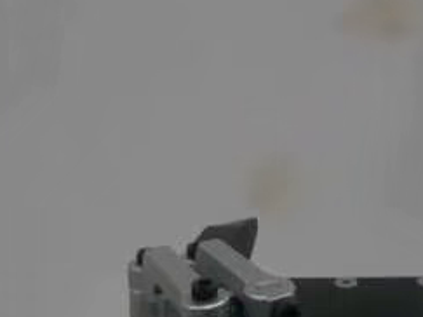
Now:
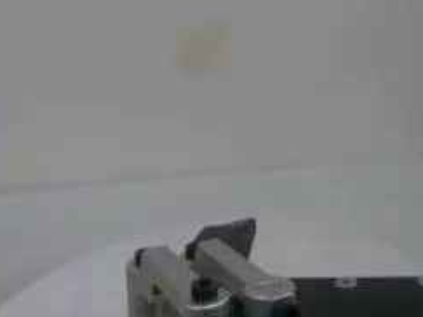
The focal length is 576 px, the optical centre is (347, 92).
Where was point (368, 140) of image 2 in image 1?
out of view
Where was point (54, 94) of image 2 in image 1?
[141, 240]
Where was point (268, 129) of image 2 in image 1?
[342, 252]
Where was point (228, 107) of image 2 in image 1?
[301, 234]
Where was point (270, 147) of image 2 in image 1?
[346, 270]
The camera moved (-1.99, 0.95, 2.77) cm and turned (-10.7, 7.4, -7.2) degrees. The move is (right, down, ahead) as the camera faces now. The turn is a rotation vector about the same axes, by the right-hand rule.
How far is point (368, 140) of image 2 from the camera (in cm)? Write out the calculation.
Same point in image 1: out of view, so can't triangulate
Depth ≈ 70.1 cm
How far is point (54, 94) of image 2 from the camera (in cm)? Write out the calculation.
Same point in image 1: (141, 240)
Lens distortion: small
Corrected for the turn = (141, 240) rotated by (10.7, -7.4, 7.2) degrees = (48, 102)
Disparity in y = 102 - 94 = 8 px, too small to triangulate
Depth ≈ 59.1 cm
